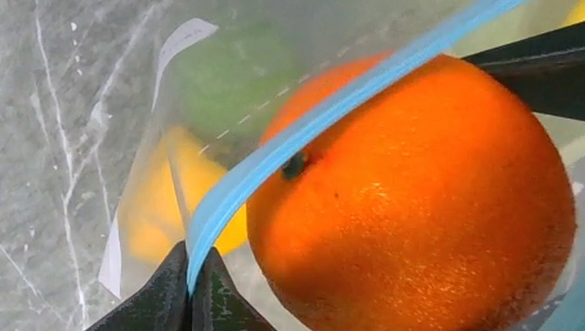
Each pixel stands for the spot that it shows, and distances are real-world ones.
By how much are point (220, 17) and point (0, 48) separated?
148mm

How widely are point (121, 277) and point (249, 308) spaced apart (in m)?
0.314

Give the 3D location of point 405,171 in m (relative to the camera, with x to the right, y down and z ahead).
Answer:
(0.022, 0.001, 0.116)

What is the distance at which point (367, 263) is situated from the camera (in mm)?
116

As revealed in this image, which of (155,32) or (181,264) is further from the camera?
(155,32)

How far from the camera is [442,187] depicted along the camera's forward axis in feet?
0.378

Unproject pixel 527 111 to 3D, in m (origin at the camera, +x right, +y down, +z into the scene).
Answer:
(0.050, -0.011, 0.126)

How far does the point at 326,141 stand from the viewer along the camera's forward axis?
0.396 feet

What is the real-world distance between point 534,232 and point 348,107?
0.149 ft

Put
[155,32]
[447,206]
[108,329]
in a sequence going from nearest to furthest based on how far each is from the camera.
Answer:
1. [108,329]
2. [447,206]
3. [155,32]

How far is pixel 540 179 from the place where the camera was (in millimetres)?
121

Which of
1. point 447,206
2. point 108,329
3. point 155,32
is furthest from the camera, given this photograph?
point 155,32

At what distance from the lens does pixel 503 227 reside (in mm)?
117

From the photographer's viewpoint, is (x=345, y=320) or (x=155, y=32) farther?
(x=155, y=32)

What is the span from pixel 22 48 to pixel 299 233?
30.9 centimetres

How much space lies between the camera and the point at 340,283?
118mm

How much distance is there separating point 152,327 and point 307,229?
0.145 feet

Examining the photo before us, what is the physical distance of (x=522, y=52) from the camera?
132 mm

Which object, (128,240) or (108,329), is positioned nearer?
(108,329)

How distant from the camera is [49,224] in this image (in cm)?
37.2

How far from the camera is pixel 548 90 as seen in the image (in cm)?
13.7

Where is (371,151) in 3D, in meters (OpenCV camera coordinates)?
(0.016, -0.003, 0.117)

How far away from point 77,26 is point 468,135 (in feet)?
1.015
